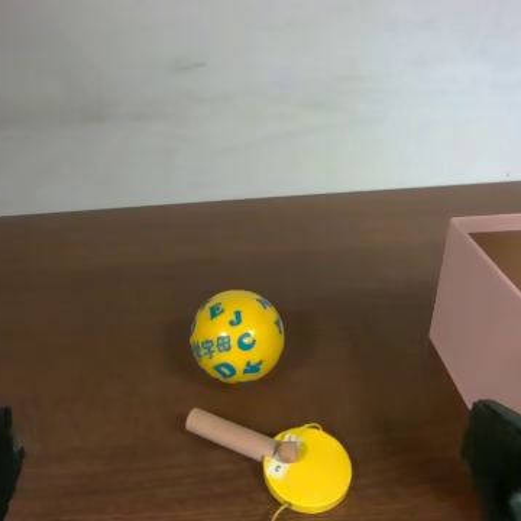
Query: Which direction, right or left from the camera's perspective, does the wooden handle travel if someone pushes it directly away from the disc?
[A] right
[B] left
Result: B
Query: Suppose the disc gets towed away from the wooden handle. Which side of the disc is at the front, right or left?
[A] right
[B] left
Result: A
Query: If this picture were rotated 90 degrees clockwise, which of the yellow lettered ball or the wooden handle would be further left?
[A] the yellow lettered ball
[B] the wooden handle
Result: B
